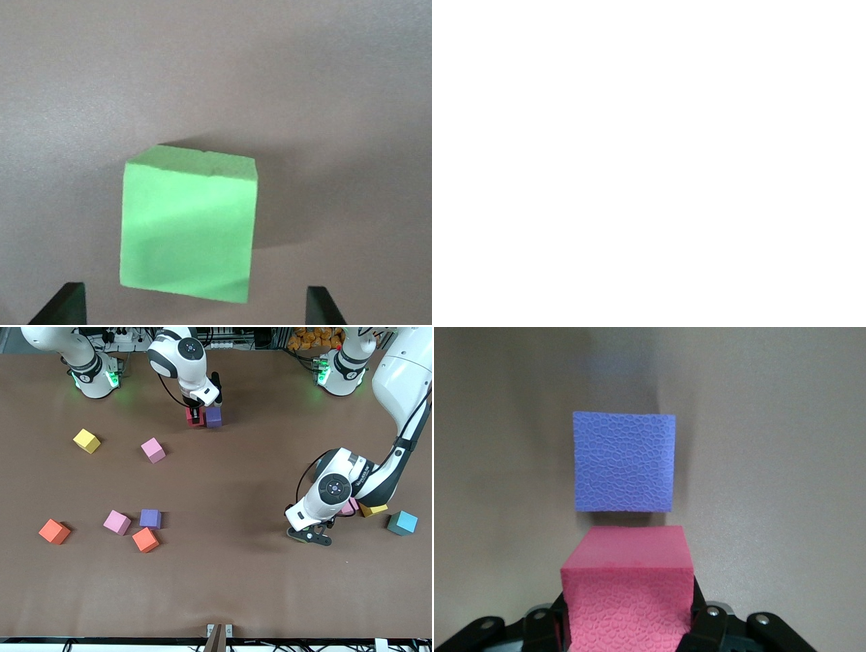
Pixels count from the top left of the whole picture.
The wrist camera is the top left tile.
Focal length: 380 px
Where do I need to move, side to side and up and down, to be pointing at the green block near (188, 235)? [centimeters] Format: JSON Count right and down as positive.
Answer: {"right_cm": -0.4, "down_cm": -2.9}
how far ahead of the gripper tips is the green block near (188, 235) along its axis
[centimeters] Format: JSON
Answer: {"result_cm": 0.8}
